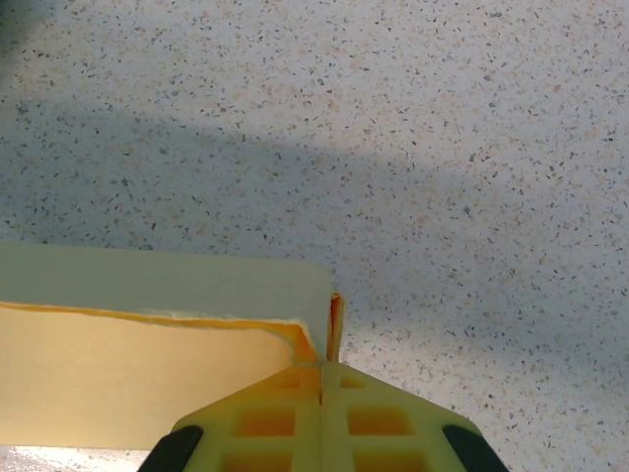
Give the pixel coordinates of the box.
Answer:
(126, 370)

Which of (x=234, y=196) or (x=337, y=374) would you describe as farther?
(x=234, y=196)

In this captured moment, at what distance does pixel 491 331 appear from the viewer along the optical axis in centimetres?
20.7

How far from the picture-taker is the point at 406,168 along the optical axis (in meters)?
0.221

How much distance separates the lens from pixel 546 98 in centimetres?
23.3

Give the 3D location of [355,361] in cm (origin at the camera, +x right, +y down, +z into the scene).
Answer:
(2.1, 6.5, 20.1)

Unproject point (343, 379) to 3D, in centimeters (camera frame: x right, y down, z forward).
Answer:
(0.6, 3.0, 8.1)

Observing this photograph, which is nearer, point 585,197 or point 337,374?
point 337,374

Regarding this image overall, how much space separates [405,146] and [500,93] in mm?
69

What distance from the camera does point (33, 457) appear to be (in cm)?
18.5

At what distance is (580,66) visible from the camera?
9.37 inches

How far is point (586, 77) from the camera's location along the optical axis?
23.7 cm

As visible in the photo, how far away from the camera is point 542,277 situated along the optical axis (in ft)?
0.702

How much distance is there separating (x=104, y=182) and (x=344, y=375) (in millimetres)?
184

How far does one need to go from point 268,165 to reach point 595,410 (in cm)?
22.0

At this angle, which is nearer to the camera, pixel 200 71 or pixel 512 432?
pixel 512 432

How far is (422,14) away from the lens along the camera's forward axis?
0.238m
